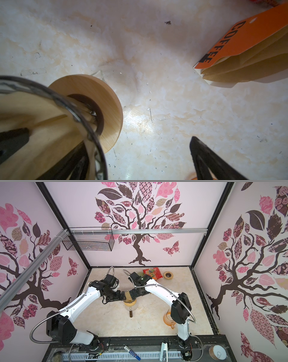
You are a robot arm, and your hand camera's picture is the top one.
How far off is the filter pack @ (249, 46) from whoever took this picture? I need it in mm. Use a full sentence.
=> The depth of the filter pack @ (249, 46) is 128 mm.
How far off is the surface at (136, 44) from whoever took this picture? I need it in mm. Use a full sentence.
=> The depth of the surface at (136, 44) is 219 mm.
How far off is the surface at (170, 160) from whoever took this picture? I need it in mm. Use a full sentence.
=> The depth of the surface at (170, 160) is 259 mm.
